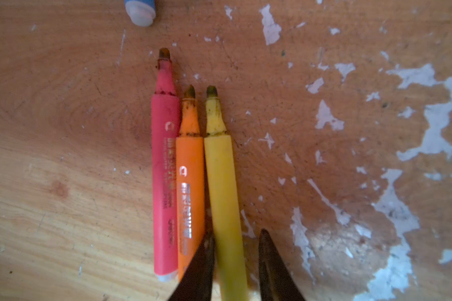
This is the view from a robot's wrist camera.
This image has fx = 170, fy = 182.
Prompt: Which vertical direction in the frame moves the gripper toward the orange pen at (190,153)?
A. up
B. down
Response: A

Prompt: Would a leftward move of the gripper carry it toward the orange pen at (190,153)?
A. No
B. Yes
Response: B

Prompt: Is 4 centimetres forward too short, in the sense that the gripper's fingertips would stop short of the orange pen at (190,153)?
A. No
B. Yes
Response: A

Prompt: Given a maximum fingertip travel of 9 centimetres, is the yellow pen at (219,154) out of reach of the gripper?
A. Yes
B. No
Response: B

